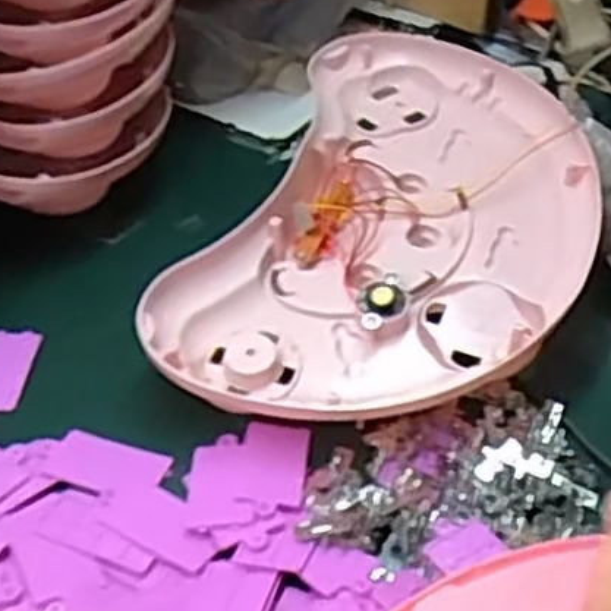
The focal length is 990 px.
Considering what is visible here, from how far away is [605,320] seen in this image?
0.653 m

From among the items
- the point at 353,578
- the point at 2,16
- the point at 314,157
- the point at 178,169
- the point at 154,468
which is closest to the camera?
the point at 353,578

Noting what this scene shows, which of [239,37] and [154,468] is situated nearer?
[154,468]

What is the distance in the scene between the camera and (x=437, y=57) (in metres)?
0.717

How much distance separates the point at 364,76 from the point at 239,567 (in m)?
0.398

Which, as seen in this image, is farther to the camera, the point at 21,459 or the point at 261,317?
the point at 261,317

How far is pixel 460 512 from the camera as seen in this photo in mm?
500

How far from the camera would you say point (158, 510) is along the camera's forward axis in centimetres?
50.2

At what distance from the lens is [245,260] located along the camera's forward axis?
0.601 meters

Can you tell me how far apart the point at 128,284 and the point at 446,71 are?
10.86 inches

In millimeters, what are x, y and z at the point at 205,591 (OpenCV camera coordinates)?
(-44, 127, 458)

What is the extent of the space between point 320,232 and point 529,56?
390 millimetres

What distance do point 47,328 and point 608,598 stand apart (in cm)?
48.8

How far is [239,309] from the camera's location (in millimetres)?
589

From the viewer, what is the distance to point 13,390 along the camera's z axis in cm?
57.3

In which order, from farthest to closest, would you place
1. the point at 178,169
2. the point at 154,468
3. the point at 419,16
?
1. the point at 419,16
2. the point at 178,169
3. the point at 154,468

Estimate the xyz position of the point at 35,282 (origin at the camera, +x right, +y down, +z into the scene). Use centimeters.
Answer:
(-16.9, -1.5, 63.8)

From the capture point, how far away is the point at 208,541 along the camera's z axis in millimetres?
483

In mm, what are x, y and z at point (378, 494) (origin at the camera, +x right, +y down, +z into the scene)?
(37, 95, 509)

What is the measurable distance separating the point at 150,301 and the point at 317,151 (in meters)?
0.173

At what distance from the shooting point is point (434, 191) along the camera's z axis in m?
0.658

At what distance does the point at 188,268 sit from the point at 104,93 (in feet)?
0.477
